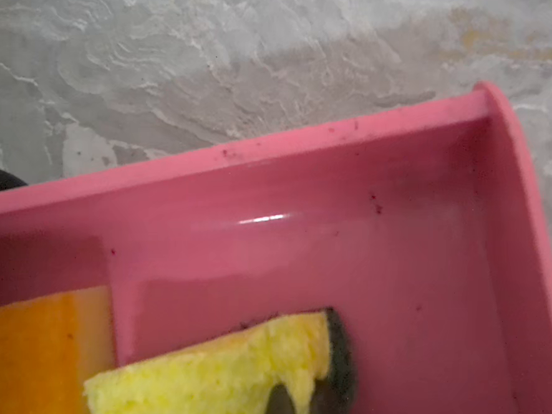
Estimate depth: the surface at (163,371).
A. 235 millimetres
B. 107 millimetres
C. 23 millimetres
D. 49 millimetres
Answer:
B. 107 millimetres
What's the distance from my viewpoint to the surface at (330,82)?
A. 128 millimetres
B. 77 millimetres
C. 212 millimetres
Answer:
A. 128 millimetres
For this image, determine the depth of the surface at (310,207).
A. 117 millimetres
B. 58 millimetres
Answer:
A. 117 millimetres
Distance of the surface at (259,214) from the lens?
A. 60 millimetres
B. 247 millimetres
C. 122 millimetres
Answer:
C. 122 millimetres
